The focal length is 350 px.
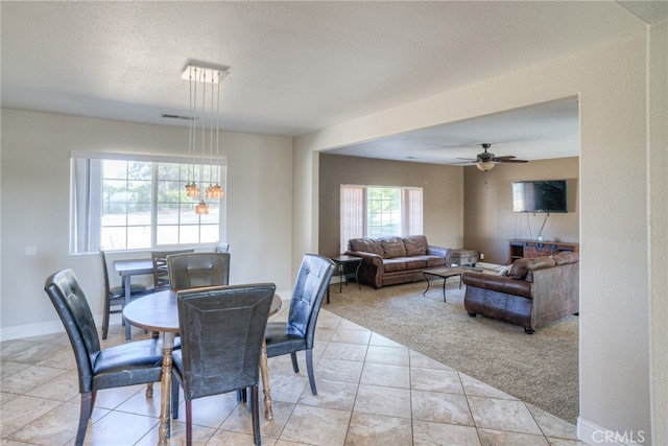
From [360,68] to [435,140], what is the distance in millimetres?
3169

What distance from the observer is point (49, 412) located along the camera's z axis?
254 centimetres

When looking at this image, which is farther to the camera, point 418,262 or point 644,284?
point 418,262

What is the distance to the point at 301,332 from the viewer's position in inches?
111

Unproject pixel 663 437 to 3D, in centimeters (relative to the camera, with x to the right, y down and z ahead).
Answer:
(135, 87, 142)

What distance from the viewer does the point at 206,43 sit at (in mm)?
2355

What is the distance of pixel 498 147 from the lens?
6.42 meters

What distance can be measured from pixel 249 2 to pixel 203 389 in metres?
2.20

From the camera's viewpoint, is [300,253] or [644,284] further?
[300,253]

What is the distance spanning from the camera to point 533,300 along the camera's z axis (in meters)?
4.10

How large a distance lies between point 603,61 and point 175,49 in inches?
113

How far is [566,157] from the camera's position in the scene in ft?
23.9

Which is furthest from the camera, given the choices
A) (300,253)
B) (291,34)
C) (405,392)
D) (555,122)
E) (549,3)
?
(300,253)

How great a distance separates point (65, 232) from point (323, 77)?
370cm

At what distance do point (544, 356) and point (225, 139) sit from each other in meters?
4.84

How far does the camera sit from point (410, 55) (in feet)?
8.33

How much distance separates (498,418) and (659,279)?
5.07 ft

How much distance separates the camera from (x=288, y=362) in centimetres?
339

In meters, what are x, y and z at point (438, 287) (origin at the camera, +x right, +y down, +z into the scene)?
(1.98, 1.22, 6.57)

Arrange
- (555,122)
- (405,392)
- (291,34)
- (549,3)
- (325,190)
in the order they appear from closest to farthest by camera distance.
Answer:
1. (549,3)
2. (291,34)
3. (405,392)
4. (555,122)
5. (325,190)

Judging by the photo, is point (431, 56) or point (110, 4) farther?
point (431, 56)

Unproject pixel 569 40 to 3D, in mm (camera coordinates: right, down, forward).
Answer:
(1515, -1176, 2242)

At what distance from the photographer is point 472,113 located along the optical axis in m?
3.08
